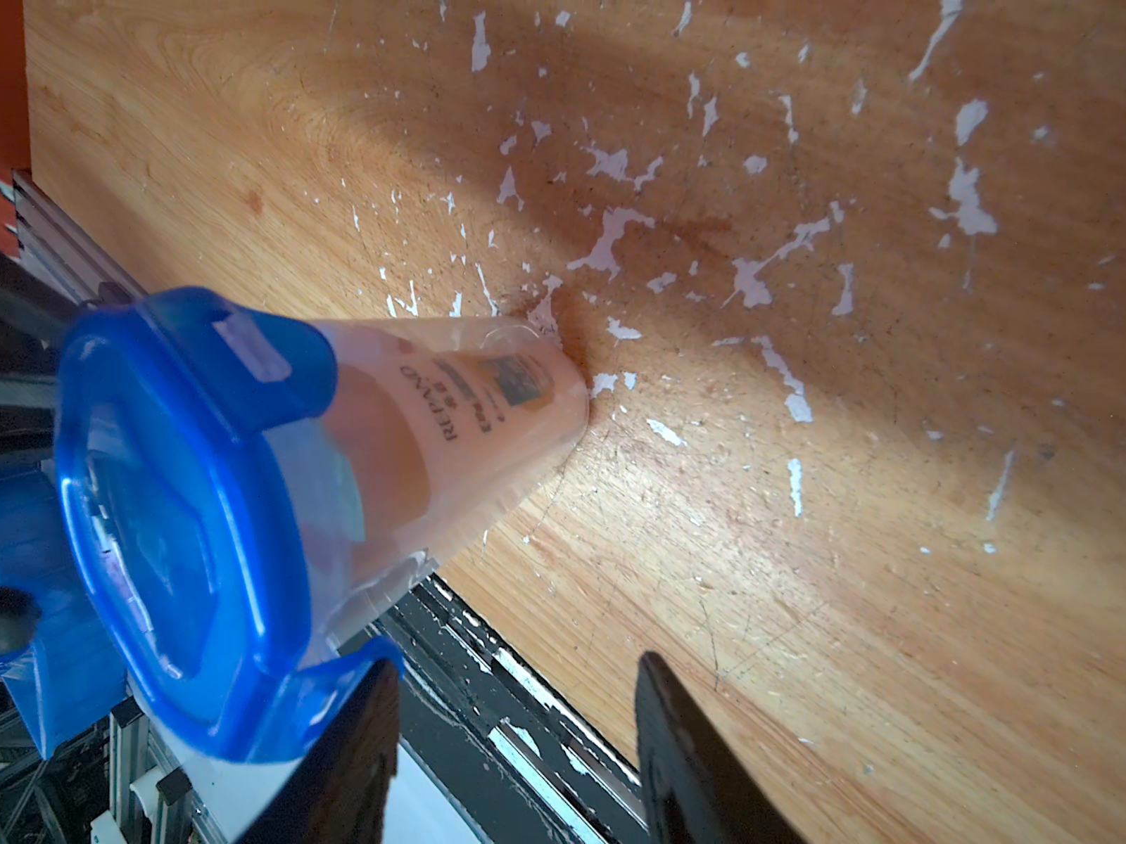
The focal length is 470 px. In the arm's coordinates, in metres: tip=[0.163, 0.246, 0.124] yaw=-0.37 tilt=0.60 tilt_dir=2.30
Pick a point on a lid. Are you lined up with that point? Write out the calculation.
Lid: pixel (184, 373)
Spot straight below the gripper: (669, 497)
Offset right in the image: about -0.043 m
Offset up in the image: about 0.059 m
Image right, in the arm's axes = (cos(yaw), sin(yaw)) = (cos(-0.37), sin(-0.37)) = (0.932, -0.362)
Image up, in the arm's axes = (-sin(yaw), cos(yaw)) = (0.362, 0.932)
Move = offset right * image right + offset up * image up = -0.043 * (0.932, -0.362) + 0.059 * (0.362, 0.932) = (-0.019, 0.071) m
Target = tip + move = (0.163, 0.246) + (-0.019, 0.071) = (0.144, 0.317) m
Length of the move = sqrt((-0.019)^2 + 0.071^2) = 0.073 m
Lined up (within 0.02 m)? 0.073 >= 0.02, so no
